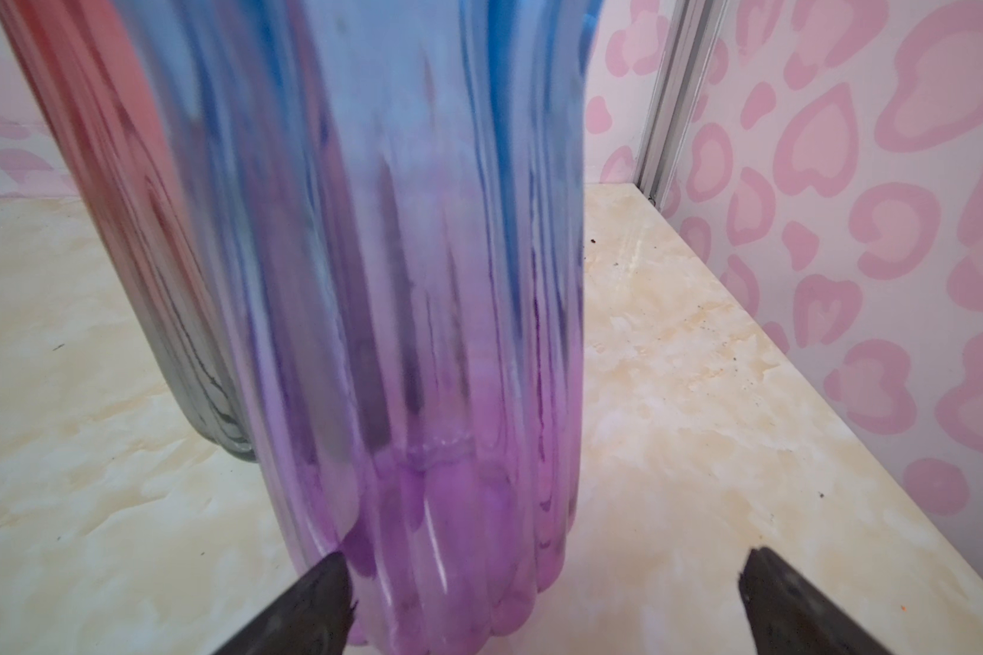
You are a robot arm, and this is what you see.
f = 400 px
Q: How should I move, left or right, to get my gripper in line with the vase near <75, 52>?
A: left
B: right
A: A
Q: Would you say the end effector should go up or down, in its camera view, to point directly at the vase near <75, 52>?
A: up
B: down
A: A
Q: How far forward until the jaws are level with the vase near <75, 52>?
A: 0.22m
B: 0.05m
C: 0.11m
A: B
